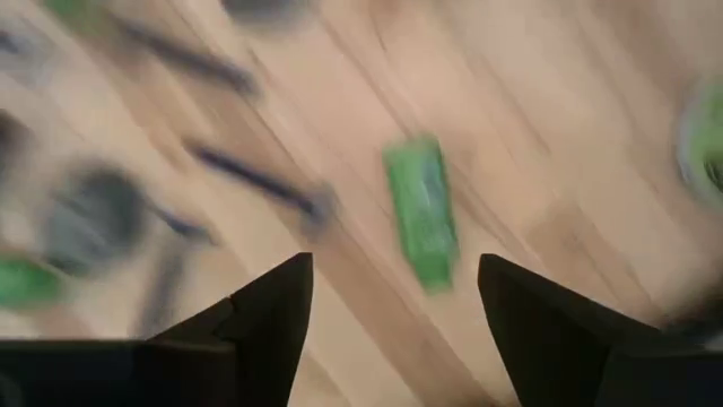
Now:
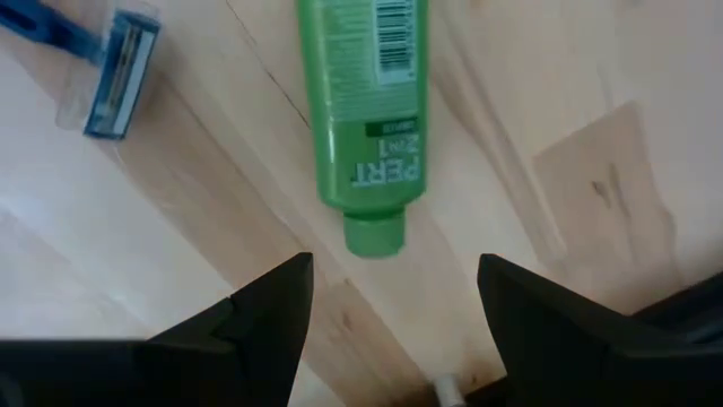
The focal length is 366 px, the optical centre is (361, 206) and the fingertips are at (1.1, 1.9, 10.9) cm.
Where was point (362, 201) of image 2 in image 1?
[425, 257]
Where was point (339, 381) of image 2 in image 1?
[424, 392]
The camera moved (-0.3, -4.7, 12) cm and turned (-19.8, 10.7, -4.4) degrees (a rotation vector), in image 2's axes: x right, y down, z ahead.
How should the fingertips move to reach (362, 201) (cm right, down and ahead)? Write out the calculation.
In image 1: (425, 257)
Lens distortion: small
Without the rotation = (425, 257) rotated by (19.8, -10.7, 4.4) degrees = (357, 131)
Shift in y = 131 − 201 = -70 px
Pixels from centre = 131 − 206 = -75 px
Depth = (focal length × move down − pixels from centre × move ahead) ÷ shift = (366 × (-4.7) − (-75) × 12) ÷ (-70) = (-1720.2 − (-900)) ÷ (-70) = -820.2 ÷ (-70) = 11.7 cm
Right of the camera = (x − centre x) × depth ÷ focal length = (362 − 361) × 11.7 ÷ 366 = 0.0 cm
Down from the camera = (y − centre y) × depth ÷ focal length = (201 − 206) × 11.7 ÷ 366 = -0.2 cm
From the fingertips = (right, down, depth) − fingertips = (0.0, -0.2, 11.7) − (1.1, 1.9, 10.9) = (-1.1, -2.1, 0.8) cm
Is that point where the fingertips would close? maybe
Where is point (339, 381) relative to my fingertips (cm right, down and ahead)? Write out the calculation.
In image 1: (424, 392)
Lens distortion: small
Without the rotation = (424, 392) rotated by (19.8, -10.7, 4.4) degrees = (343, 252)
Shift in y = 252 − 381 = -129 px
Pixels from centre = 252 − 206 = 46 px
Depth = (focal length × move down − pixels from centre × move ahead) ÷ shift = (366 × (-4.7) − 46 × 12) ÷ (-129) = (-1720.2 − 552) ÷ (-129) = -2272.2 ÷ (-129) = 17.6 cm
Right of the camera = (x − centre x) × depth ÷ focal length = (339 − 361) × 17.6 ÷ 366 = -1.1 cm
Down from the camera = (y − centre y) × depth ÷ focal length = (381 − 206) × 17.6 ÷ 366 = 8.4 cm
From the fingertips = (right, down, depth) − fingertips = (-1.1, 8.4, 17.6) − (1.1, 1.9, 10.9) = (-2.2, 6.5, 6.7) cm
Is that point where the fingertips would close? no
